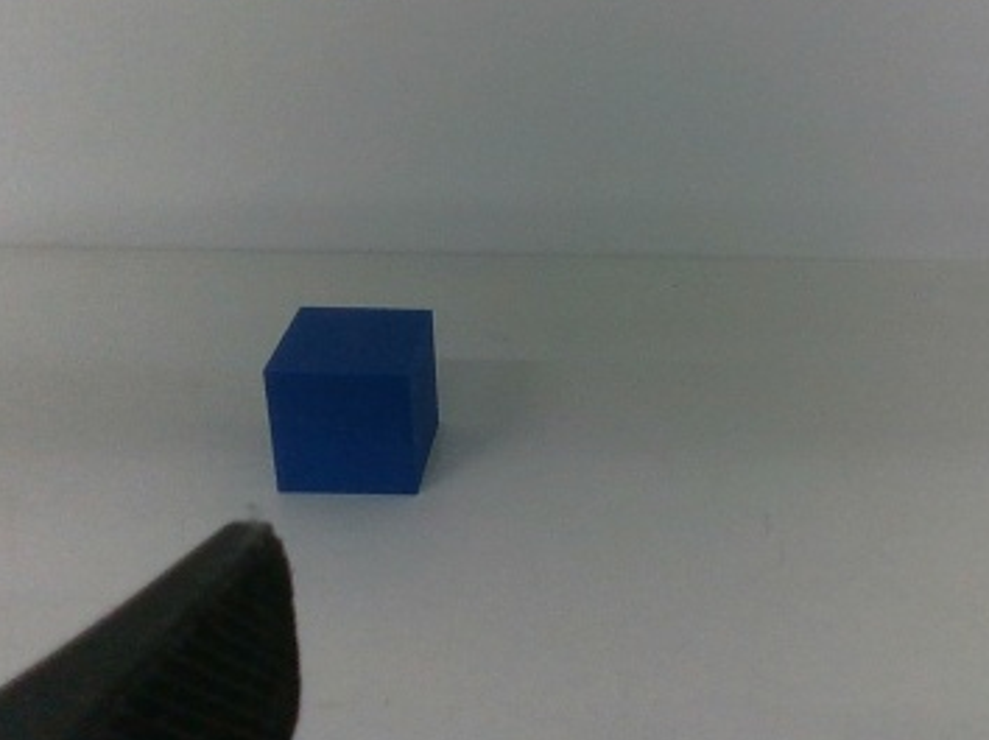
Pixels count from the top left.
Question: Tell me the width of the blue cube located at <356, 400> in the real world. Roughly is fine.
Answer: Just about 6 centimetres.

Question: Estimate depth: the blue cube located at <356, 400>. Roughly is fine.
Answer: Its depth is about 44 centimetres.

